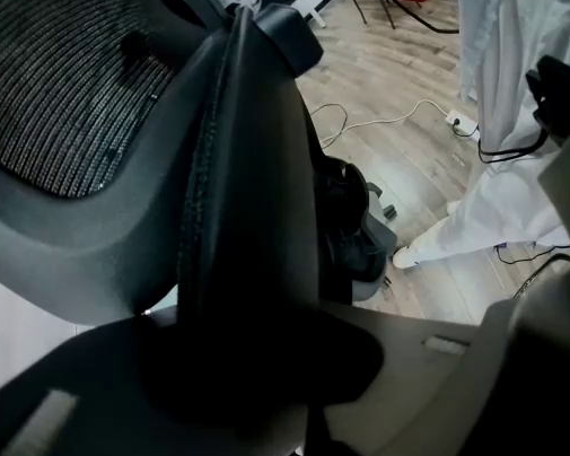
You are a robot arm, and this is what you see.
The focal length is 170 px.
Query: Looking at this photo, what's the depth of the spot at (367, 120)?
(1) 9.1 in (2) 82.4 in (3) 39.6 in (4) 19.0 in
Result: 3
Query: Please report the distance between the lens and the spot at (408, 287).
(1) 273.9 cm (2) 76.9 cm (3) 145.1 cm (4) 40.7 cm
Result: 2
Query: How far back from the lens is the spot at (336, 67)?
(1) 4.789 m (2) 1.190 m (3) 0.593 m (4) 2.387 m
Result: 2
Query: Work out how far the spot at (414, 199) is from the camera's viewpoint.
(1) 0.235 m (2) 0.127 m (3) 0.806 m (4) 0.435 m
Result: 3
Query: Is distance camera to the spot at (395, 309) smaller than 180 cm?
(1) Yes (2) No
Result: 1
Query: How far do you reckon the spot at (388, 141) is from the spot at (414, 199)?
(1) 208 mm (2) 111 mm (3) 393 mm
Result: 3
